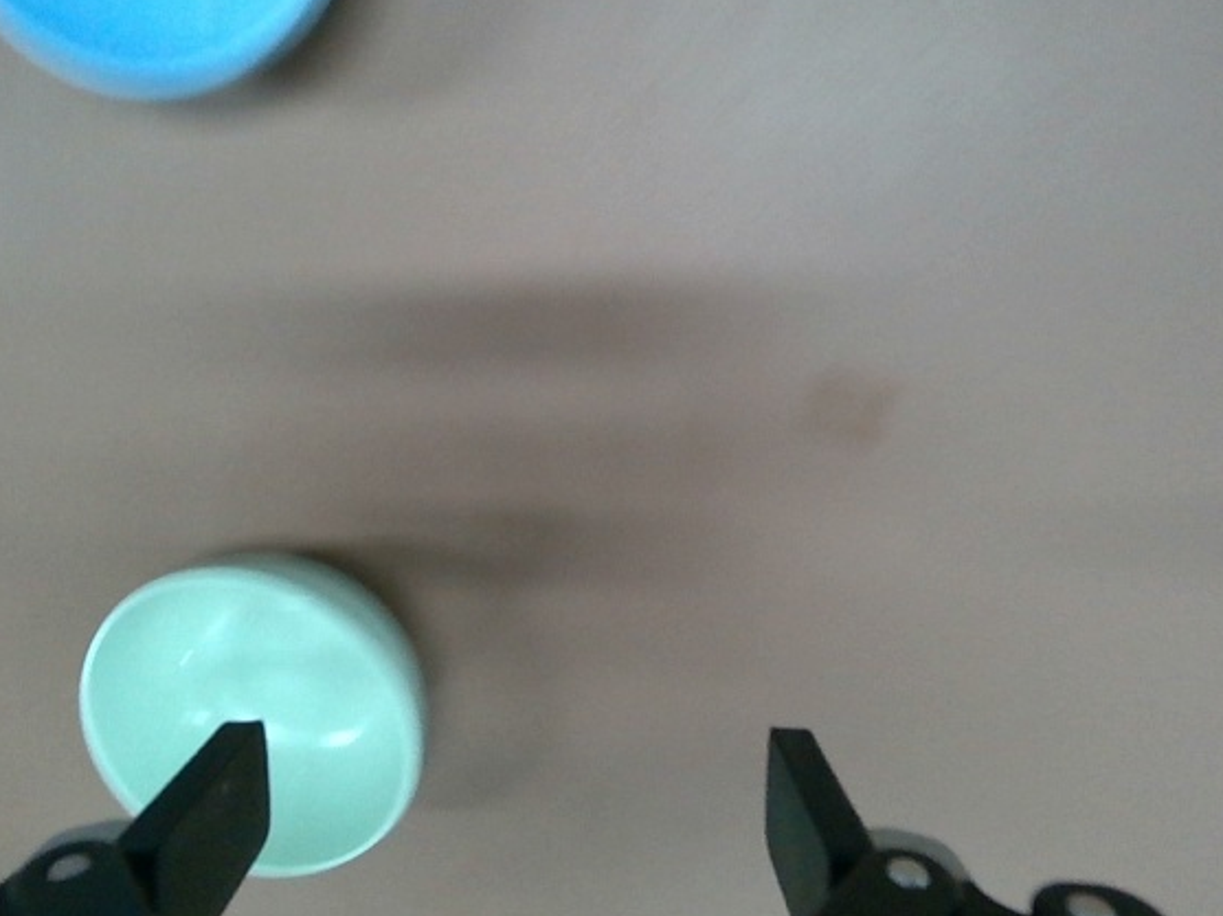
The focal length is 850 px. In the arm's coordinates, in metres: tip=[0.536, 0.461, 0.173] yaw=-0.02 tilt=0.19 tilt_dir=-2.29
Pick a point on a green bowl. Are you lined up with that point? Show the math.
Green bowl: at (275, 640)
Where the gripper would land: (603, 471)
Error right in the picture: about -0.137 m
Error up in the picture: about -0.073 m
Picture right, in the arm's axes = (cos(yaw), sin(yaw)) = (cos(-0.02), sin(-0.02)) = (1.000, -0.020)
Picture up, in the arm's axes = (-sin(yaw), cos(yaw)) = (0.020, 1.000)
Move = error right * picture right + error up * picture up = -0.137 * (1.000, -0.020) + (-0.073) * (0.020, 1.000) = (-0.138, -0.070) m
Target = tip + move = (0.536, 0.461) + (-0.138, -0.070) = (0.398, 0.391) m
Distance to move = sqrt((-0.138)^2 + (-0.070)^2) = 0.155 m
Lined up (within 0.02 m)? 0.155 >= 0.02, so no
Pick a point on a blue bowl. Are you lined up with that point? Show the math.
Blue bowl: at (139, 1)
Where the gripper would land: (603, 471)
Error right in the picture: about -0.149 m
Error up in the picture: about 0.168 m
Picture right, in the arm's axes = (cos(yaw), sin(yaw)) = (cos(-0.02), sin(-0.02)) = (1.000, -0.020)
Picture up, in the arm's axes = (-sin(yaw), cos(yaw)) = (0.020, 1.000)
Move = error right * picture right + error up * picture up = -0.149 * (1.000, -0.020) + 0.168 * (0.020, 1.000) = (-0.146, 0.171) m
Target = tip + move = (0.536, 0.461) + (-0.146, 0.171) = (0.390, 0.632) m
Distance to move = sqrt((-0.146)^2 + 0.171^2) = 0.225 m
Lined up (within 0.02 m)? 0.225 >= 0.02, so no
